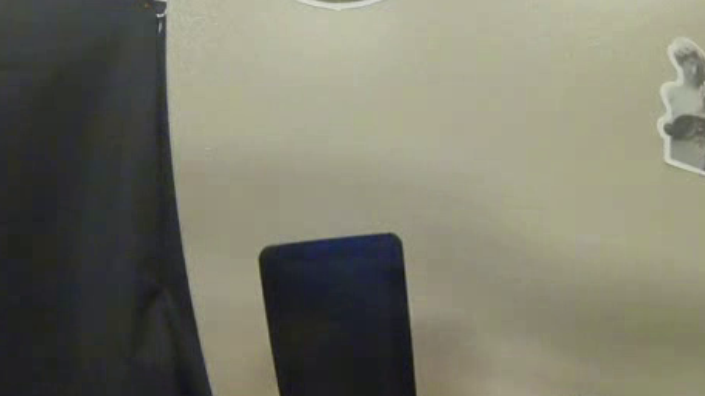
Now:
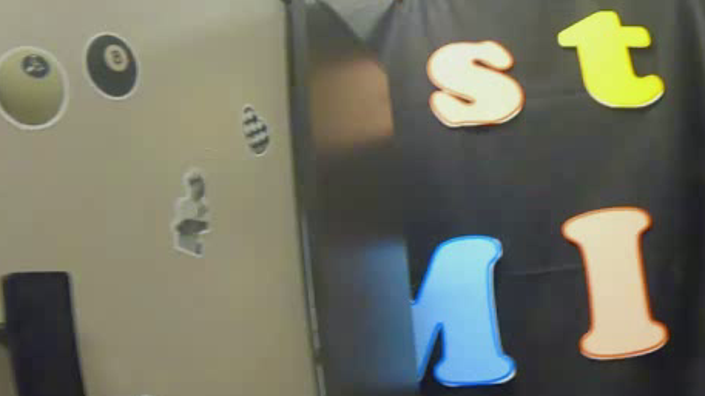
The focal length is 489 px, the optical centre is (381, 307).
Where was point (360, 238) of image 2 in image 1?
out of view
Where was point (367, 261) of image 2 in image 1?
out of view
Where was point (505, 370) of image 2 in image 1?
out of view
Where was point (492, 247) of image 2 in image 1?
out of view
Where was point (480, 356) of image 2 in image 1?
out of view
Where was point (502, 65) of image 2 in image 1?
out of view
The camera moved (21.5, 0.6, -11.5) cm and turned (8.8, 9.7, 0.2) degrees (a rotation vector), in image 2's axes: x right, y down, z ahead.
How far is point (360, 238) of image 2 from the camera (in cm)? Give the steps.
In image 1: out of view, so can't triangulate
Depth ≈ 54.6 cm
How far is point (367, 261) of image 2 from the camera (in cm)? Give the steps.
In image 1: out of view, so can't triangulate
Depth ≈ 56.7 cm
